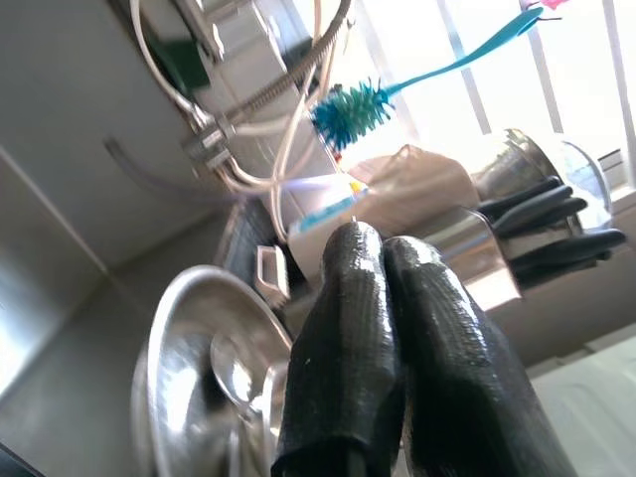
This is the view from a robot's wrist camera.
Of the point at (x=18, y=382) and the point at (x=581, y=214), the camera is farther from the point at (x=581, y=214).
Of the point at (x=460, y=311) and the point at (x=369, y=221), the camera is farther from the point at (x=369, y=221).
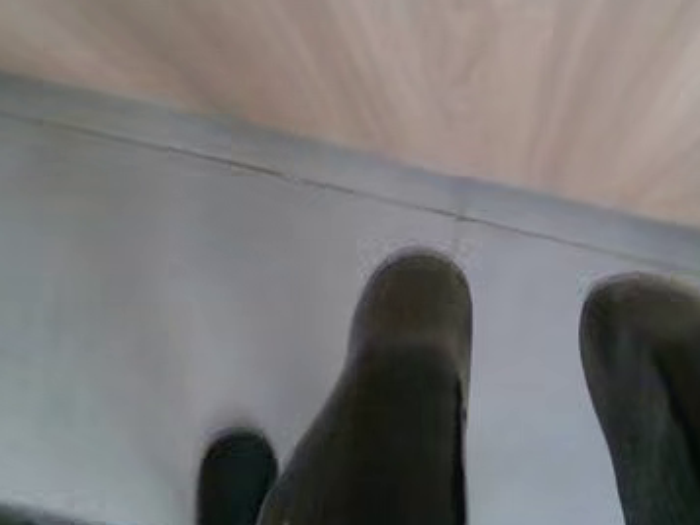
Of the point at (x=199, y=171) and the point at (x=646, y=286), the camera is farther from the point at (x=199, y=171).
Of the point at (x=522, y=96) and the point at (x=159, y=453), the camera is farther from the point at (x=159, y=453).
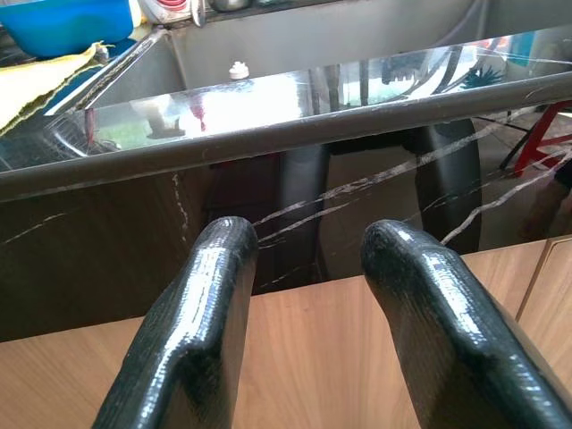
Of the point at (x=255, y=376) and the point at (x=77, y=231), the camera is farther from the point at (x=255, y=376).
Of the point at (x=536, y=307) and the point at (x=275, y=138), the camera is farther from the point at (x=536, y=307).
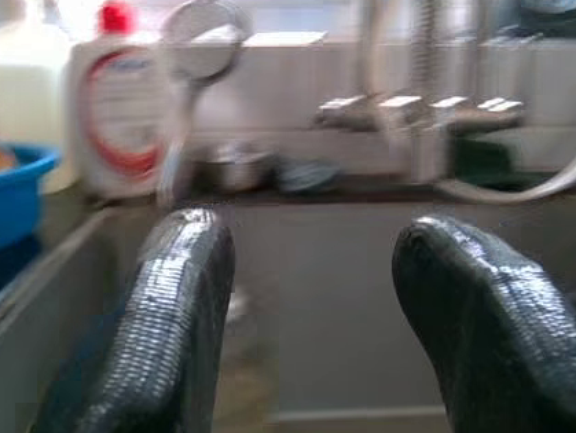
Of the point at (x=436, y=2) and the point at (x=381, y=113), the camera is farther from the point at (x=381, y=113).
